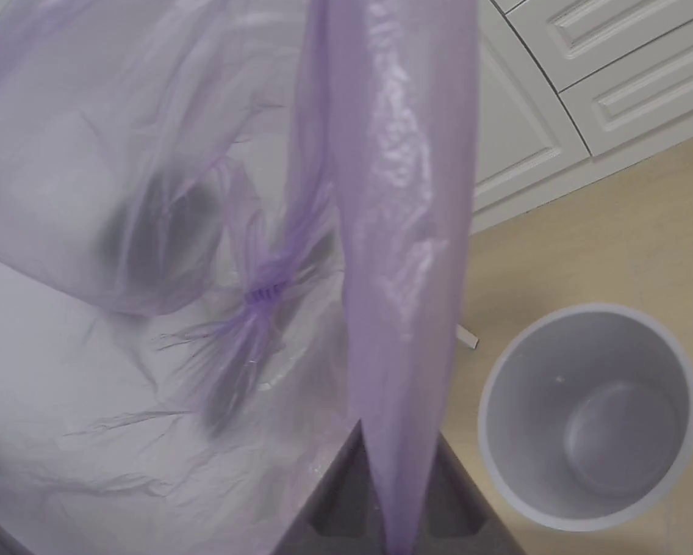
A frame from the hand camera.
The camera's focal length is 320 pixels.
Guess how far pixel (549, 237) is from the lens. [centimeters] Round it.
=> around 64 cm
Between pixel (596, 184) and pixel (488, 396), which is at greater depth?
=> pixel (596, 184)
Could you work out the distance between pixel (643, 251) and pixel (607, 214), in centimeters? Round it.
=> around 13 cm
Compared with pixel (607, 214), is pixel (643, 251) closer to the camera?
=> yep
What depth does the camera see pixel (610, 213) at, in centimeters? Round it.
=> around 53 cm
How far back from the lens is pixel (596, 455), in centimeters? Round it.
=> around 36 cm
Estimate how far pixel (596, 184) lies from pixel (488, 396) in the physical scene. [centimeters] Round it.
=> around 61 cm
